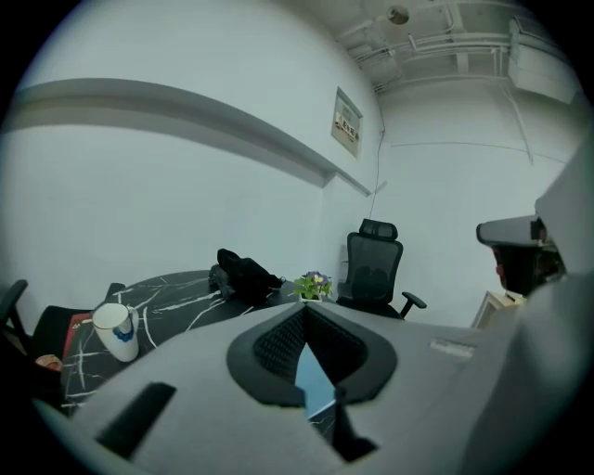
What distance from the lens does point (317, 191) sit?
110.3cm

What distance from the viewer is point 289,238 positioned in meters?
1.008

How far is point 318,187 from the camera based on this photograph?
1.102 meters

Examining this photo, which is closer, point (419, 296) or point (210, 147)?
point (210, 147)

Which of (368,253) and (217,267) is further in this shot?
(368,253)

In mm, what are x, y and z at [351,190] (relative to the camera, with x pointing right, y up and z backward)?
(486, 428, -1236)

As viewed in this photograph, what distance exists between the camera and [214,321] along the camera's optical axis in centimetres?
30.2

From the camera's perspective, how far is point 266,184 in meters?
0.809

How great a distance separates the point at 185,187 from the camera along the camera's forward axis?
0.532 m

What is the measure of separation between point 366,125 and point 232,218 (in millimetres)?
1564

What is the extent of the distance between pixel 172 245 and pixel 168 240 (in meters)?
0.029

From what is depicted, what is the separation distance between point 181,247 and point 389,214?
1.738 meters

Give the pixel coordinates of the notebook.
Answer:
(316,379)

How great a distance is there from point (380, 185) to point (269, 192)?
4.173 ft

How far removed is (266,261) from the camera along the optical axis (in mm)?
920

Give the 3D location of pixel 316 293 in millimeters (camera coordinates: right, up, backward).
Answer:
(51, -177, -411)

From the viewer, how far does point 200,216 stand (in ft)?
1.997

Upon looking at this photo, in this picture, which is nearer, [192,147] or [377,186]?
[192,147]
